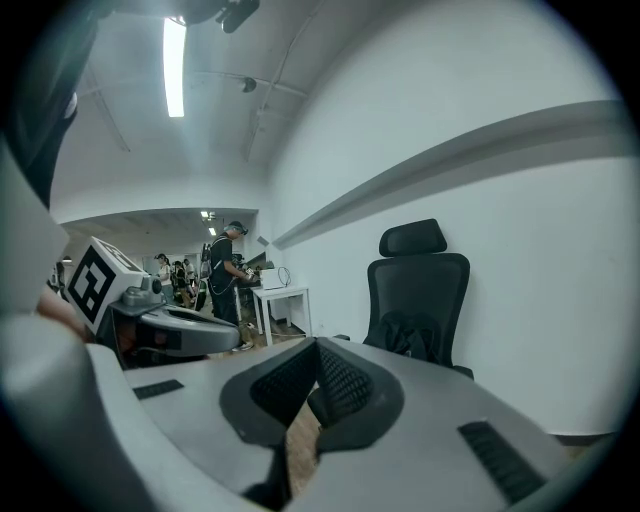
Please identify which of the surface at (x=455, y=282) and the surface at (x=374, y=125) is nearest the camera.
Pretty sure it's the surface at (x=455, y=282).
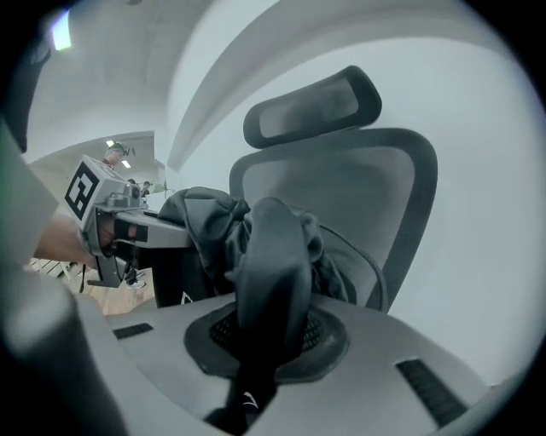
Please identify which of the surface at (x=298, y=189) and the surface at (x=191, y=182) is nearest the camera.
Pretty sure it's the surface at (x=298, y=189).
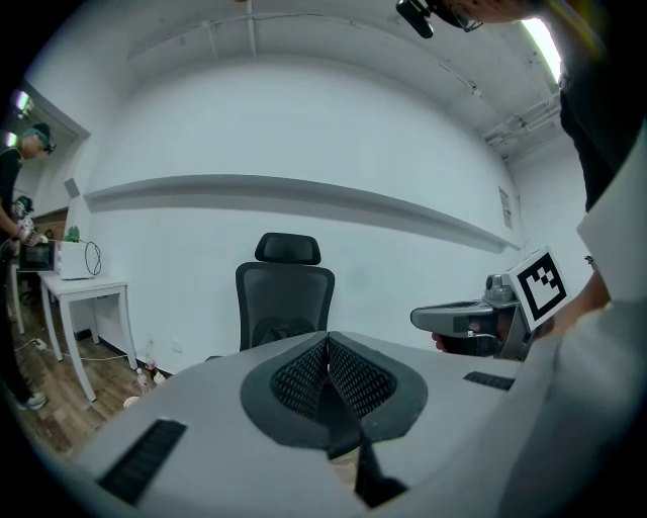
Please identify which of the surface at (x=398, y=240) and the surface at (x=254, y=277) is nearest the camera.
Pretty sure it's the surface at (x=254, y=277).
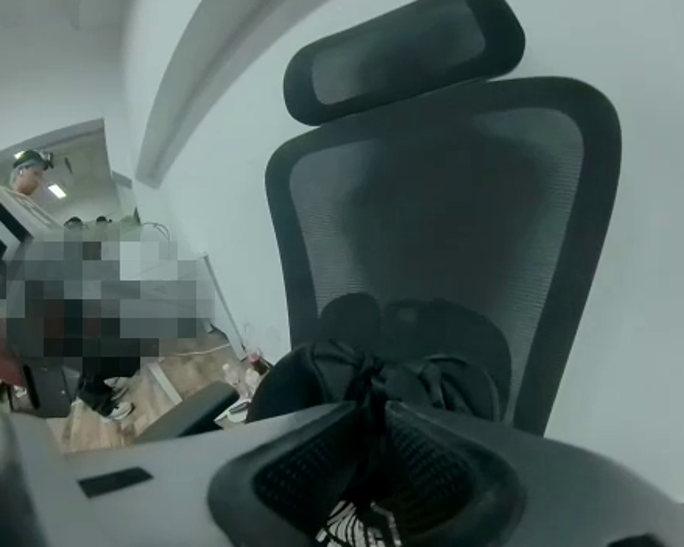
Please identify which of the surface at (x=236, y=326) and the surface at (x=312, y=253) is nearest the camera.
Pretty sure it's the surface at (x=312, y=253).
